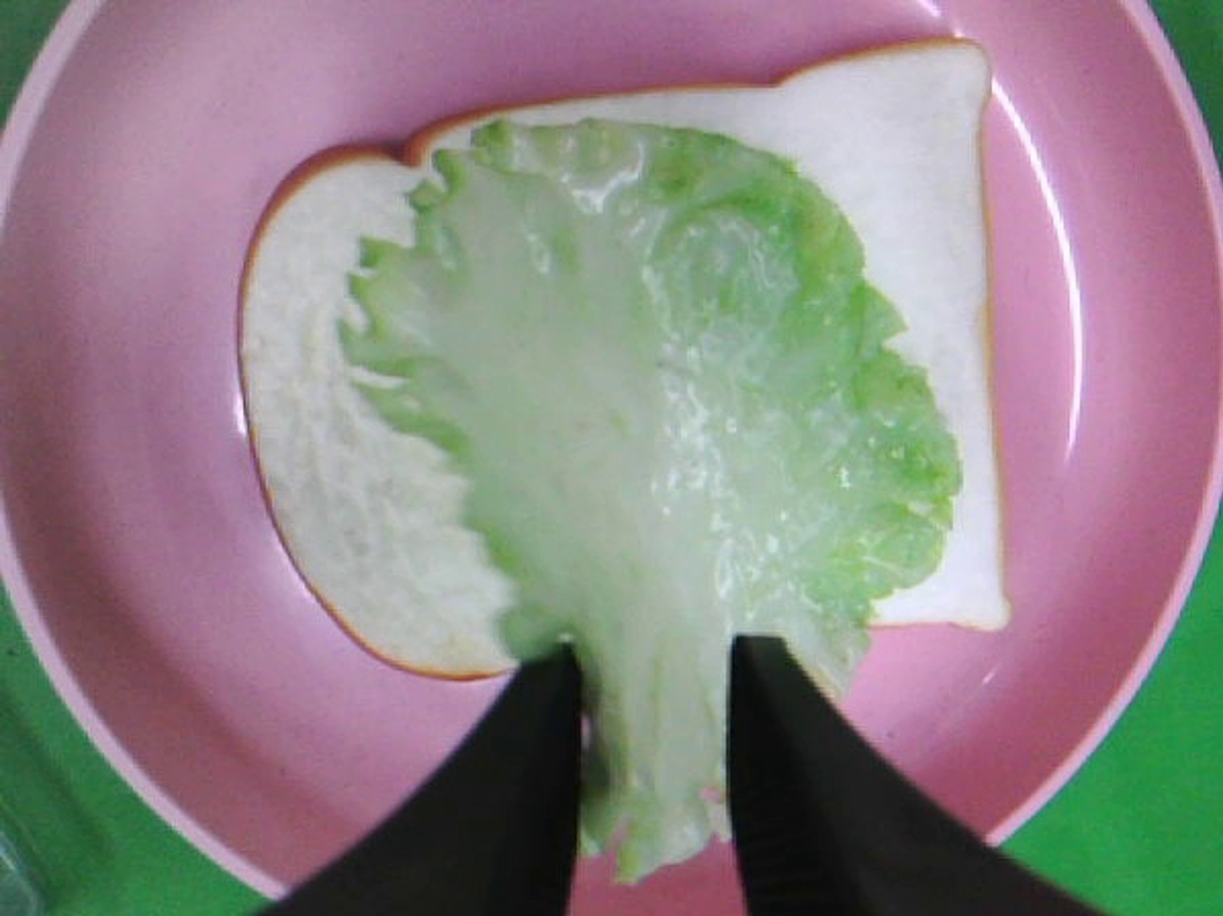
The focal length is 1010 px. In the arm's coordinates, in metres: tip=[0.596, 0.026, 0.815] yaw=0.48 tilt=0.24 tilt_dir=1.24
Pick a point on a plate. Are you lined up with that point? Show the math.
Plate: at (166, 113)
Where the gripper would land: (576, 534)
Gap right in the image ≈ -0.066 m
Gap up in the image ≈ 0.073 m
Image right, in the arm's axes = (cos(yaw), sin(yaw)) = (cos(0.48), sin(0.48)) = (0.887, 0.462)
Image up, in the arm's axes = (-sin(yaw), cos(yaw)) = (-0.462, 0.887)
Move = gap right × image right + gap up × image up = -0.066 × (0.887, 0.462) + 0.073 × (-0.462, 0.887) = (-0.092, 0.034) m
New position = tip + move = (0.596, 0.026) + (-0.092, 0.034) = (0.504, 0.060) m
Length of the move = √((-0.092)² + 0.034²) = 0.098 m
Lined up (within 0.02 m)? 0.098 ≥ 0.02, so no
